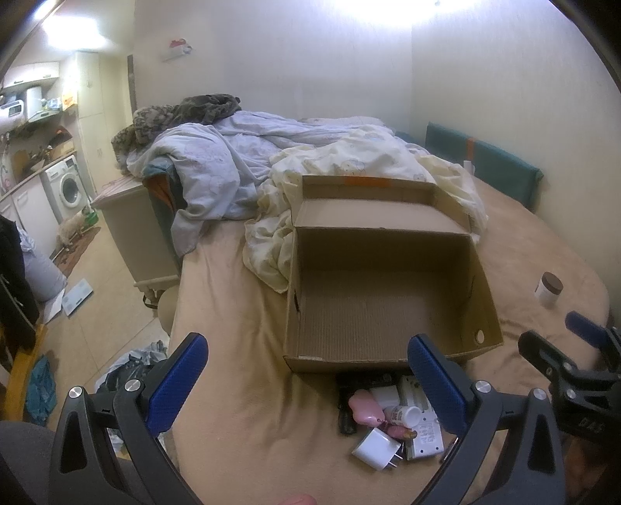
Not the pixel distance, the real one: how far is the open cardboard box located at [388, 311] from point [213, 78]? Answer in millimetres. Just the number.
1719

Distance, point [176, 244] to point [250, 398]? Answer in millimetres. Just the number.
398

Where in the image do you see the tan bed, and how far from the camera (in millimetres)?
[241, 389], 280mm

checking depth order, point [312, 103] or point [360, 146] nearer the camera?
point [360, 146]

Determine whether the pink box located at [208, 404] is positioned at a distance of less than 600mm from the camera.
Not in view

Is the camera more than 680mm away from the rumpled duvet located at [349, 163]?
No

